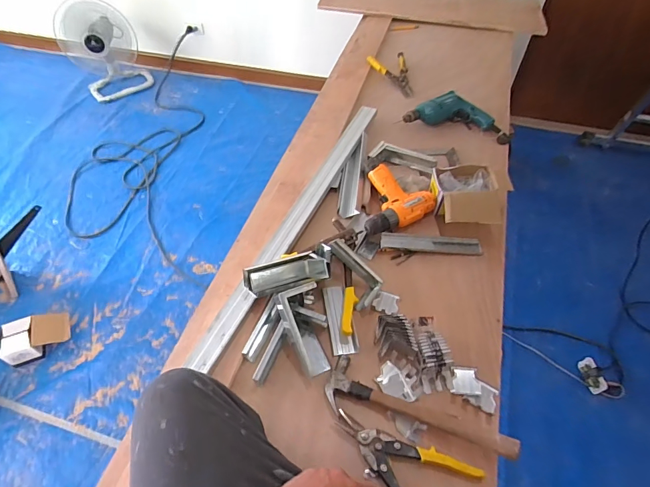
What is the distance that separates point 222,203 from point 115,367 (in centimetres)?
90.3

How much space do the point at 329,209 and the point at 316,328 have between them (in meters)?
0.322

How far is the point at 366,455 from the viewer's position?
0.640 meters

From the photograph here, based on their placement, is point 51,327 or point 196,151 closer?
point 51,327

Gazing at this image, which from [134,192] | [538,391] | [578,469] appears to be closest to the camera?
[578,469]

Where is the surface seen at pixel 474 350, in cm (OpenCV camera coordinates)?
(28.8, 20.7, 77.4)

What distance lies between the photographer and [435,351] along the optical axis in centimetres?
71.2

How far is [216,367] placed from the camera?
72.1cm

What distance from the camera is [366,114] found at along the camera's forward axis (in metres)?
1.217

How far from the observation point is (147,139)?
7.637ft

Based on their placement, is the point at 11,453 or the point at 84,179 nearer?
the point at 11,453

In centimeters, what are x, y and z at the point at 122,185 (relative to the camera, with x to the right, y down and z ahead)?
(-106.4, -30.7, 207.9)

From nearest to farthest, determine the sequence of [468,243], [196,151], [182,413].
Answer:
[182,413] → [468,243] → [196,151]

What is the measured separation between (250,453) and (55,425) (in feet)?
3.967

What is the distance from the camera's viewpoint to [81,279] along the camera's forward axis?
1723 millimetres

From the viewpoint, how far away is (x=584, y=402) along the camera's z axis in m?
1.379

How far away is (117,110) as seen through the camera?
251.1 cm

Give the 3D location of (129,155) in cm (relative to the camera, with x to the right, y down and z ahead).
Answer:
(-110.3, -49.7, 223.7)

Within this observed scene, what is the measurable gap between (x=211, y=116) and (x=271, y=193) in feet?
5.725

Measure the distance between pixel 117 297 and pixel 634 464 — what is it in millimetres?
1945

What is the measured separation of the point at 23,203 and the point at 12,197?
0.346ft

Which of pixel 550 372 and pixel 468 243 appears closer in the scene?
pixel 468 243

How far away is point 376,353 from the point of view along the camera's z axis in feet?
2.499
